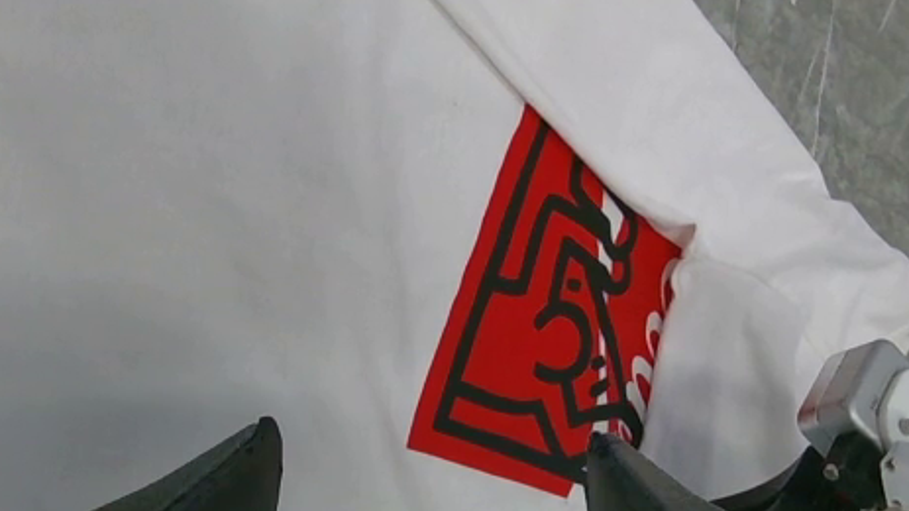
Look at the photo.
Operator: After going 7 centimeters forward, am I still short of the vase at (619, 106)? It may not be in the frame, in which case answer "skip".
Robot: skip
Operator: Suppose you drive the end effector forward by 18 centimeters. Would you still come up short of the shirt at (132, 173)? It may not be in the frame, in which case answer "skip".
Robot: no
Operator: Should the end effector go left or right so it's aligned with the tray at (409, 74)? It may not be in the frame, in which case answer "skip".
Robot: skip
